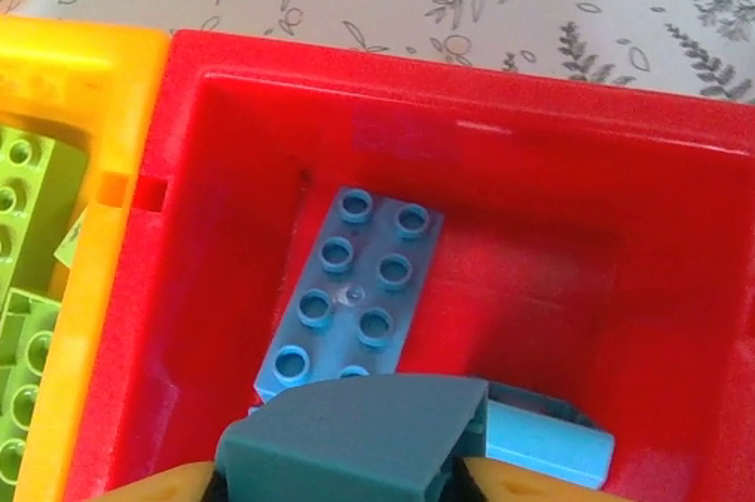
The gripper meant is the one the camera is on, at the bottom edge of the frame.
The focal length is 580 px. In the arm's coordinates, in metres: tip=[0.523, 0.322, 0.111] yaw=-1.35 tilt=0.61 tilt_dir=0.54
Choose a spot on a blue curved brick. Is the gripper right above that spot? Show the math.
Blue curved brick: at (344, 483)
Where the gripper would land: (340, 487)
Offset right in the picture ≈ 0.004 m
Offset up in the picture ≈ 0.006 m
Picture right, in the arm's axes = (cos(yaw), sin(yaw)) = (cos(-1.35), sin(-1.35)) = (0.219, -0.976)
Picture up, in the arm's axes = (-sin(yaw), cos(yaw)) = (0.976, 0.219)
Move = offset right × picture right + offset up × picture up = 0.004 × (0.219, -0.976) + 0.006 × (0.976, 0.219) = (0.007, -0.003) m
Target = tip + move = (0.523, 0.322) + (0.007, -0.003) = (0.530, 0.319) m
Distance to move = √(0.007² + (-0.003)²) = 0.008 m
Lined up (within 0.02 m)? 0.008 < 0.02, so yes
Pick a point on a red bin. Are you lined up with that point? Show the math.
Red bin: at (596, 208)
Where the gripper would land: (340, 487)
Offset right in the picture ≈ 0.053 m
Offset up in the picture ≈ 0.055 m
Picture right, in the arm's axes = (cos(yaw), sin(yaw)) = (cos(-1.35), sin(-1.35)) = (0.219, -0.976)
Picture up, in the arm's axes = (-sin(yaw), cos(yaw)) = (0.976, 0.219)
Move = offset right × picture right + offset up × picture up = 0.053 × (0.219, -0.976) + 0.055 × (0.976, 0.219) = (0.065, -0.040) m
Target = tip + move = (0.523, 0.322) + (0.065, -0.040) = (0.588, 0.282) m
Distance to move = √(0.065² + (-0.040)²) = 0.076 m
Lined up (within 0.02 m)? 0.076 ≥ 0.02, so no
